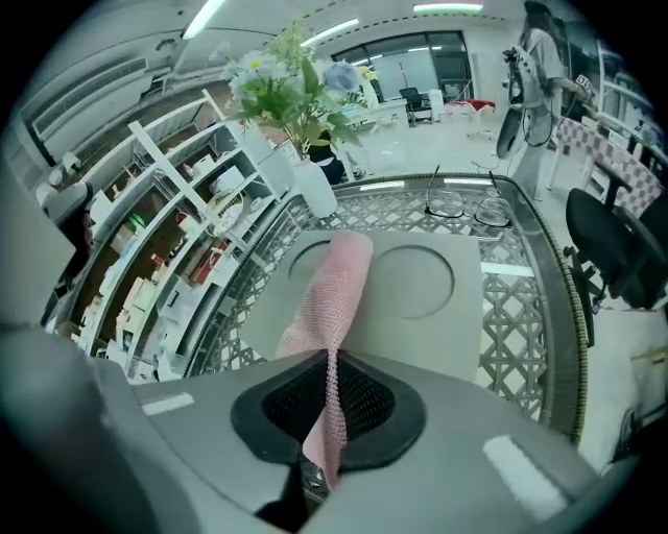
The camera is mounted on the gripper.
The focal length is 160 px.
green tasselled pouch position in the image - not in frame
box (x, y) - (428, 288)
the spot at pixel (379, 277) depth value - 15 cm
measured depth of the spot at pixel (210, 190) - 170 cm
